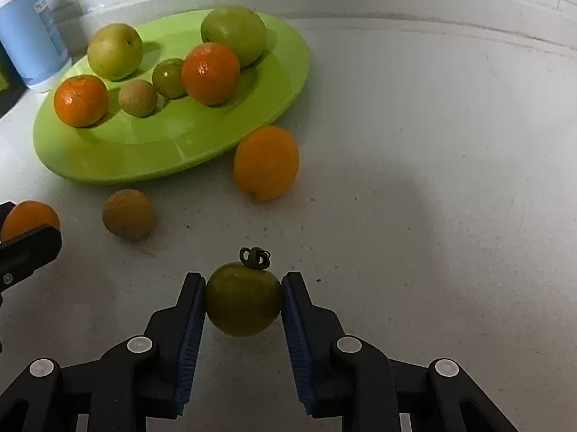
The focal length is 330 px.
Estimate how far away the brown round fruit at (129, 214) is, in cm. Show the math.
True span ~ 2.6 cm
Endpoints: (117, 236), (143, 192)
Span in the image = sqrt((143 - 117)**2 + (236 - 192)**2) = 51 px
Distance from the camera = focal length * true span / span in the image = 330 * 2.6 / 51 = 16.8 cm
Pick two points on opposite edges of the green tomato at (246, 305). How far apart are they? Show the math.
True span ~ 2.8 cm
Endpoints: (231, 262), (256, 334)
Span in the image = sqrt((256 - 231)**2 + (334 - 262)**2) = 76 px
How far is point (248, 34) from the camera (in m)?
0.214
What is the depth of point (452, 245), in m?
0.140
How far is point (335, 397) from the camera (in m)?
0.064
